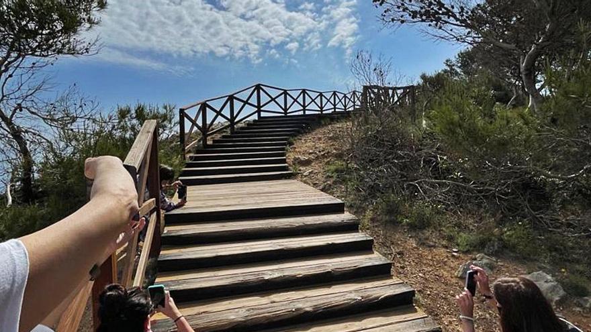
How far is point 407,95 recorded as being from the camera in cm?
771

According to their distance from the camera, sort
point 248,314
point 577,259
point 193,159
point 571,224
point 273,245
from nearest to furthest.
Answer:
point 248,314, point 273,245, point 577,259, point 571,224, point 193,159

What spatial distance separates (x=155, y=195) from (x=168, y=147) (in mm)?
3522

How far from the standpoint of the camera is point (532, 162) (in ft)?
13.1

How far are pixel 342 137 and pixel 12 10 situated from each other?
6.04 meters

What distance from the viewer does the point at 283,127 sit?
9.12 metres

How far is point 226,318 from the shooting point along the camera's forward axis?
2309mm

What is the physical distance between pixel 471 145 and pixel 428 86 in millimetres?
5832

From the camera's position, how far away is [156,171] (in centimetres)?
301

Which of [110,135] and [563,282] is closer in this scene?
[563,282]

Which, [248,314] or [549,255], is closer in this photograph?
[248,314]

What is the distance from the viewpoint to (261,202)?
12.6 feet

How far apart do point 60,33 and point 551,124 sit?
731 centimetres

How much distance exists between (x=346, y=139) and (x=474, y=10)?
10.6 feet

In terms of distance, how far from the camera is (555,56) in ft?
15.1

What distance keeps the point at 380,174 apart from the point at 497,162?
177cm

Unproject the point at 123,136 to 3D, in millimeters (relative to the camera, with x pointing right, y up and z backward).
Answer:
(-2762, 476, -5250)

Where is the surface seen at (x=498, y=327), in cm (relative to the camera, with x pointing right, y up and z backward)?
(165, -131, -265)

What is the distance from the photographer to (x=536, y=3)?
503cm

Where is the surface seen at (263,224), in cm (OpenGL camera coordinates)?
(-33, -60, -336)

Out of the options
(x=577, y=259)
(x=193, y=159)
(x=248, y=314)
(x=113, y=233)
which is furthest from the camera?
(x=193, y=159)

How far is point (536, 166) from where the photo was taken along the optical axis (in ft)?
13.2

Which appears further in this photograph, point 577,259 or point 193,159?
point 193,159
